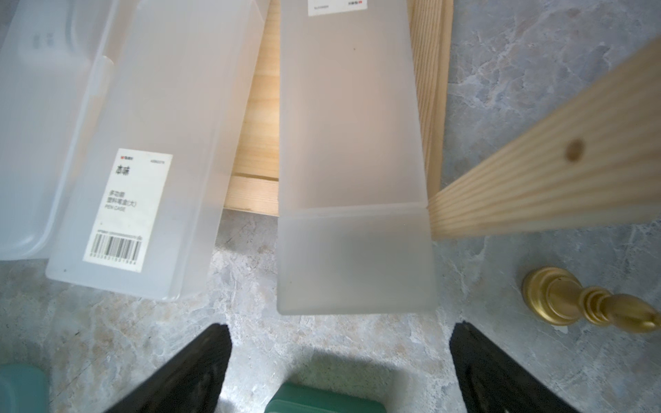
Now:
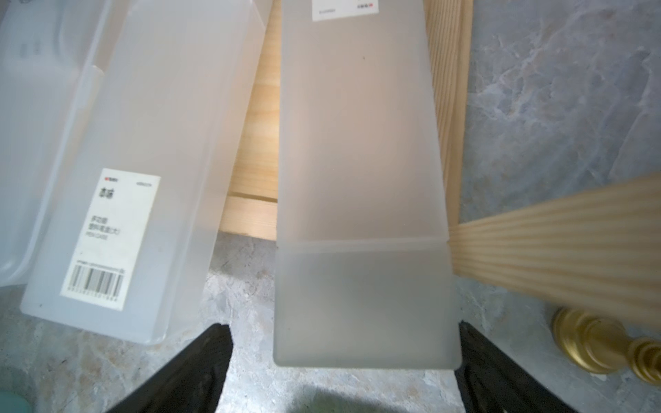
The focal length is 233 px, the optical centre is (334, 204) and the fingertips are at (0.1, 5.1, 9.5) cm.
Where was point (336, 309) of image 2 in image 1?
[331, 265]
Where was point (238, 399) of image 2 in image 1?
[242, 361]
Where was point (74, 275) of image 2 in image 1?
[95, 243]
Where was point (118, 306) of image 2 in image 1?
[137, 268]
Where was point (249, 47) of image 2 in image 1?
[250, 40]
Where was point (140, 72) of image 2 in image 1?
[149, 63]
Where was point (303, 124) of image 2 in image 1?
[300, 109]
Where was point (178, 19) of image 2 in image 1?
[183, 14]
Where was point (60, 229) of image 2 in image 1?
[81, 202]
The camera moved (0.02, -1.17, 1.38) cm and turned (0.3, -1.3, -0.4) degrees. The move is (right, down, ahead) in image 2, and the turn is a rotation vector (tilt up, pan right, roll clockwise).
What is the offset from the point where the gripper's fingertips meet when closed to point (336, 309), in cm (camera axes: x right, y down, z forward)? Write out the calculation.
Same point in image 1: (331, 265)
Lens distortion: small
Without the rotation = (331, 265) rotated by (-0.3, 1.3, 0.4) degrees = (336, 266)
Shift in y = 266 - 309 = -43 px
Pixels from centre = 266 - 204 = 62 px
Depth = (focal length * move down - pixels from centre * move ahead) / shift = (233 * (-1.17) - 62 * 1.38) / (-43) = (-272.61 - 85.56) / (-43) = -358.17 / (-43) = 8.3 cm
Right of the camera ≈ 0.1 cm
Down from the camera ≈ 3.5 cm
Offset = (right, down, depth) - fingertips = (0.1, 3.5, 8.3) - (0.1, 5.1, 9.5) = (0.0, -1.6, -1.2) cm
Between the fingers? no
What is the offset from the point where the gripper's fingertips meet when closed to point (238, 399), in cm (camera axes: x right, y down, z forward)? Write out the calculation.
Same point in image 1: (242, 361)
Lens distortion: small
Without the rotation = (242, 361) rotated by (-0.3, 1.3, 0.4) degrees = (247, 361)
Shift in y = 361 - 399 = -38 px
Pixels from centre = 361 - 204 = 157 px
Depth = (focal length * move down - pixels from centre * move ahead) / shift = (233 * (-1.17) - 157 * 1.38) / (-38) = (-272.61 - 216.66) / (-38) = -489.27 / (-38) = 12.9 cm
Right of the camera ≈ -5.4 cm
Down from the camera ≈ 10.1 cm
Offset = (right, down, depth) - fingertips = (-5.4, 10.1, 12.9) - (0.1, 5.1, 9.5) = (-5.5, 5.0, 3.4) cm
Between the fingers? no
